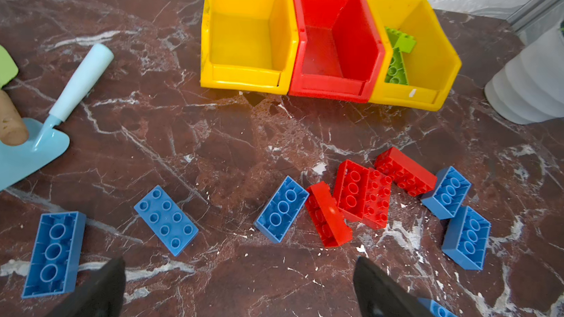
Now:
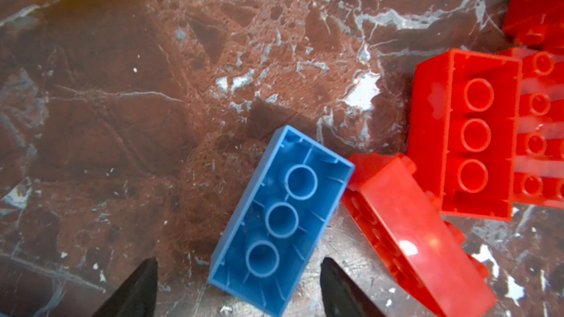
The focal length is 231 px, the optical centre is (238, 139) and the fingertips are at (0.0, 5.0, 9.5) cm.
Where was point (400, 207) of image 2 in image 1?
[323, 196]
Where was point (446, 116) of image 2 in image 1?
[342, 177]
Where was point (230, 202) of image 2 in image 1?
[263, 188]
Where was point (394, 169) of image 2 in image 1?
[323, 186]
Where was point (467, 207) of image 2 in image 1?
[349, 211]
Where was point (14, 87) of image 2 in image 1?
[201, 123]
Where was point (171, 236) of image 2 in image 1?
[238, 192]
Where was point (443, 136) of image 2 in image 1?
[341, 184]
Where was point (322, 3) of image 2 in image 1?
[309, 135]
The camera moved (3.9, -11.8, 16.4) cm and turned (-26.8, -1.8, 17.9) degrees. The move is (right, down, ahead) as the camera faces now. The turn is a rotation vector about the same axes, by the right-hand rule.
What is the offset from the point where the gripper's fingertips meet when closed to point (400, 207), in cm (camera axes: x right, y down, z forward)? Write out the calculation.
Same point in image 1: (323, 196)
Lens distortion: small
With the camera's turn undone = (323, 196) rotated by (26.8, 1.8, -17.9) degrees = (330, 56)
Disparity in y = 56 − 207 = -151 px
Pixels from centre = 56 − 139 = -83 px
Depth = (focal length × move down − pixels from centre × move ahead) ÷ disparity = (231 × (-11.8) − (-83) × 16.4) ÷ (-151) = (-2725.8 − (-1361.2)) ÷ (-151) = -1364.6 ÷ (-151) = 9.0 cm
Right of the camera ≈ 6.4 cm
Down from the camera ≈ 2.5 cm
From the fingertips = (right, down, depth) − fingertips = (6.4, 2.5, 9.0) − (0.0, 5.0, 9.5) = (6.4, -2.5, -0.5) cm
If I closed now, would that point be between the fingertips? no
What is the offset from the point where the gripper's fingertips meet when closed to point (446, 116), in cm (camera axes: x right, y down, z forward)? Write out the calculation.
Same point in image 1: (342, 177)
Lens distortion: small
With the camera's turn undone = (342, 177) rotated by (26.8, 1.8, -17.9) degrees = (348, 29)
Disparity in x = 348 − 446 = -98 px
Pixels from centre = 348 − 238 = 110 px
Depth = (focal length × move right − pixels from centre × move ahead) ÷ disparity = (231 × 3.9 − 110 × 16.4) ÷ (-98) = (900.9 − 1804) ÷ (-98) = -903.1 ÷ (-98) = 9.2 cm
Right of the camera = (x − centre x) × depth ÷ focal length = (446 − 238) × 9.2 ÷ 231 = 8.3 cm
Down from the camera = (y − centre y) × depth ÷ focal length = (116 − 139) × 9.2 ÷ 231 = -0.9 cm
From the fingertips = (right, down, depth) − fingertips = (8.3, -0.9, 9.2) − (0.0, 5.0, 9.5) = (8.3, -5.9, -0.3) cm
If I closed now, would that point be between the fingertips? no
